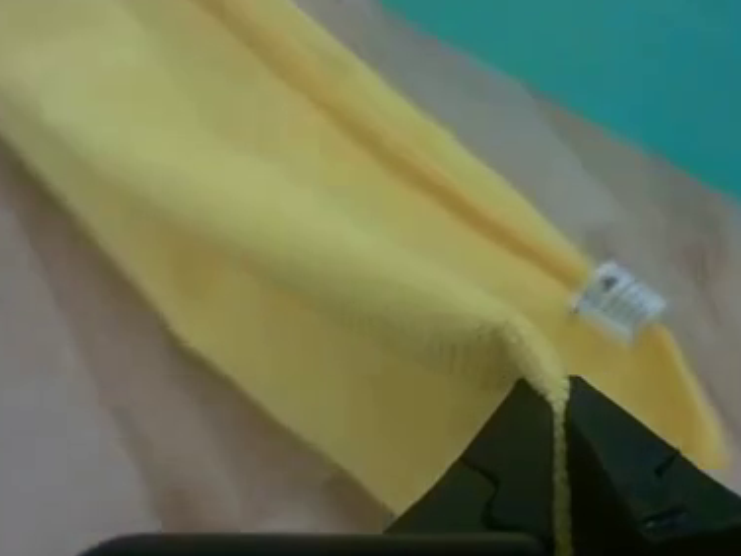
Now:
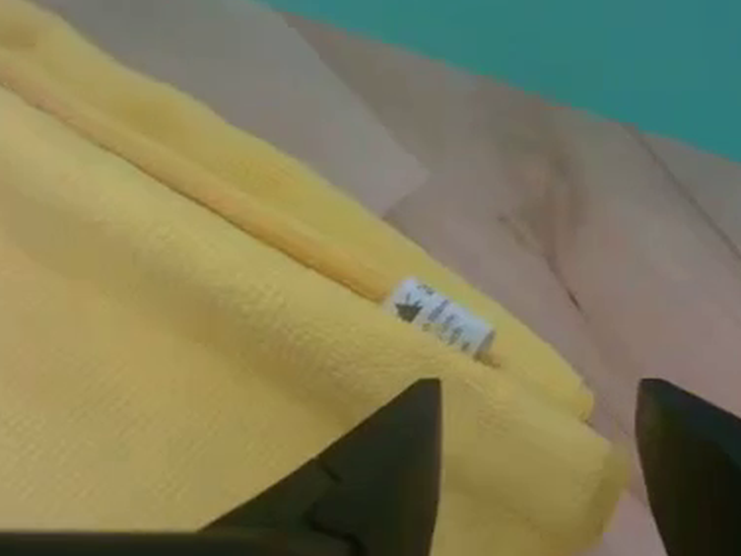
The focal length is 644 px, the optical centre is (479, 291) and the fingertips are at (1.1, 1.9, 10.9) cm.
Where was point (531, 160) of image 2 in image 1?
[694, 224]
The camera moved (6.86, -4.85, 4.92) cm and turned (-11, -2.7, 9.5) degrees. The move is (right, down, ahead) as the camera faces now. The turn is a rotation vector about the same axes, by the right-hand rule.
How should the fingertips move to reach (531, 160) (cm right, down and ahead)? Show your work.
Match in image 1: (694, 224)
Lens distortion: small
Corrected for the turn = (694, 224) rotated by (11, 2.7, -9.5) degrees = (713, 53)
Shift in x = 713 - 531 = 182 px
Pixels from centre = 713 - 479 = 234 px
Depth = (focal length * move right - pixels from centre * move ahead) / shift = (644 * 6.86 - 234 * 4.92) / 182 = (4417.84 - 1151.28) / 182 = 3266.56 / 182 = 17.9 cm
Right of the camera = (x - centre x) * depth / focal length = (531 - 479) * 17.9 / 644 = 1.4 cm
Down from the camera = (y - centre y) * depth / focal length = (160 - 291) * 17.9 / 644 = -3.6 cm
Offset = (right, down, depth) - fingertips = (1.4, -3.6, 17.9) - (1.1, 1.9, 10.9) = (0.3, -5.5, 7.0) cm
If I closed now, would that point be between the fingertips? no
